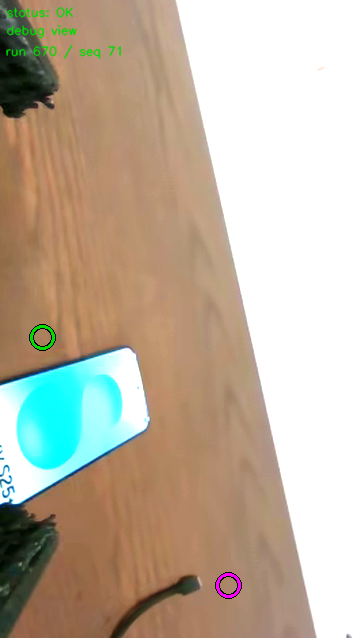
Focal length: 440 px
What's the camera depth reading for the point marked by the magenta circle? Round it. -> 47 centimeters
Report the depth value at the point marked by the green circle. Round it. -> 31 centimeters
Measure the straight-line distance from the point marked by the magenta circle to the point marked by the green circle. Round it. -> 35 centimeters
